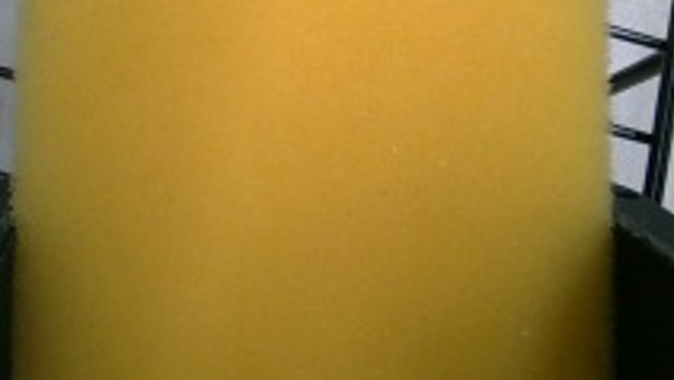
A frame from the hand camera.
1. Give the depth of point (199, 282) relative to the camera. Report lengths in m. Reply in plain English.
The camera depth at point (199, 282) is 0.076 meters.
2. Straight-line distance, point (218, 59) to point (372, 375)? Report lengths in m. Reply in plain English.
The real-world distance between point (218, 59) and point (372, 375) is approximately 0.039 meters.
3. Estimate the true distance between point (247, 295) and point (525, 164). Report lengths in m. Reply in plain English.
Between point (247, 295) and point (525, 164), the distance is 0.034 meters.
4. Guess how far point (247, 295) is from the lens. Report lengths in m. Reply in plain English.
The z-distance from the camera to point (247, 295) is 0.077 meters.
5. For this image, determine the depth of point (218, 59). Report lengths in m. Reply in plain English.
The camera sees point (218, 59) at a depth of 0.076 meters.
